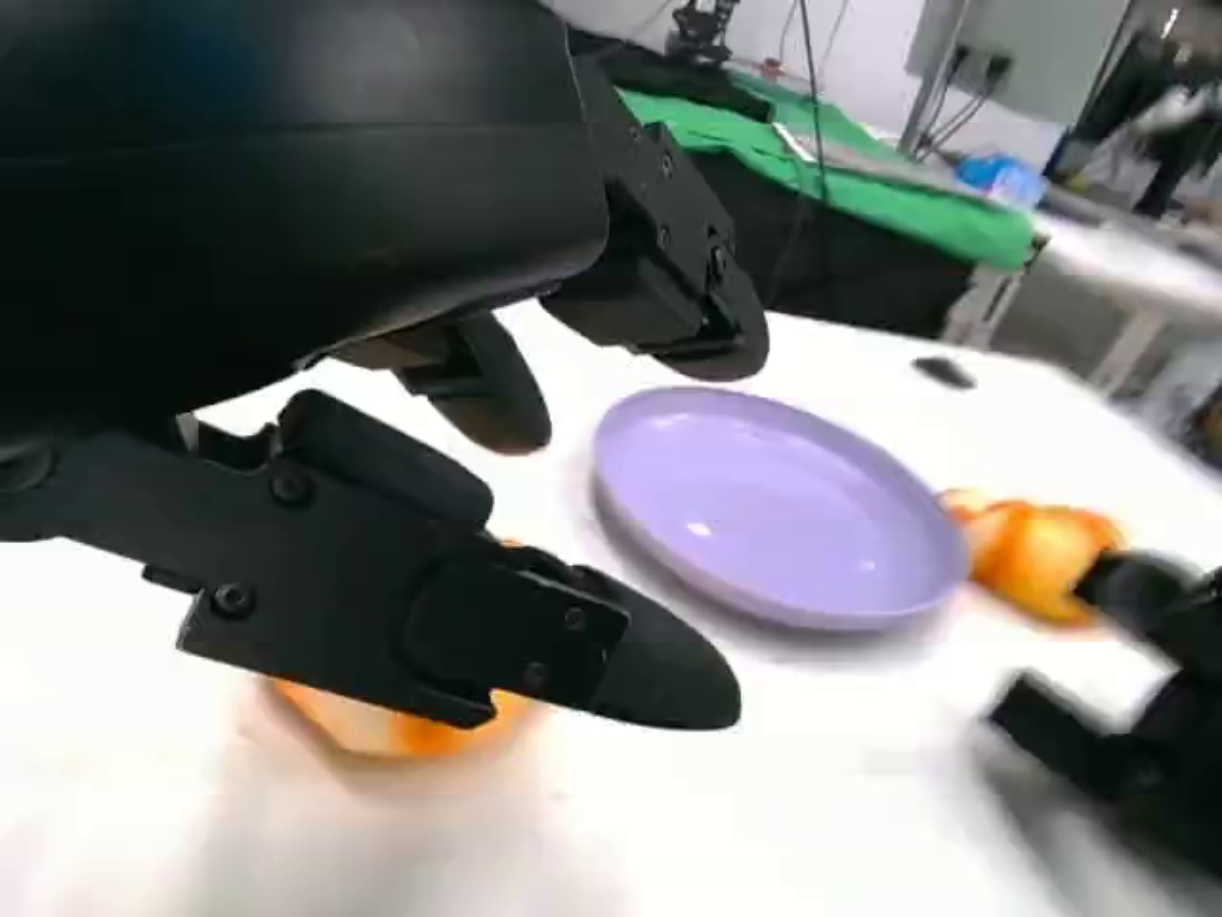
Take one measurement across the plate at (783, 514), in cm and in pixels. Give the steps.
True size ≈ 19.4 cm
Edge pixels: (596, 440), (958, 585)
Apparent size = √((958 − 596)² + (585 − 440)²) = 390 px
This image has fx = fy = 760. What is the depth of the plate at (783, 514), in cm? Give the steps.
Depth = focal length × true size ÷ apparent size = 760 × 19.4 ÷ 390 = 37.8 cm
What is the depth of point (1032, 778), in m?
0.301
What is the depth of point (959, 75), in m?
1.408
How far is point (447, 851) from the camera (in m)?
0.222
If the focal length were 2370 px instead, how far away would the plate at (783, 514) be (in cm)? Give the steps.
Depth = focal length × true size ÷ apparent size = 2370 × 19.4 ÷ 390 = 117.9 cm
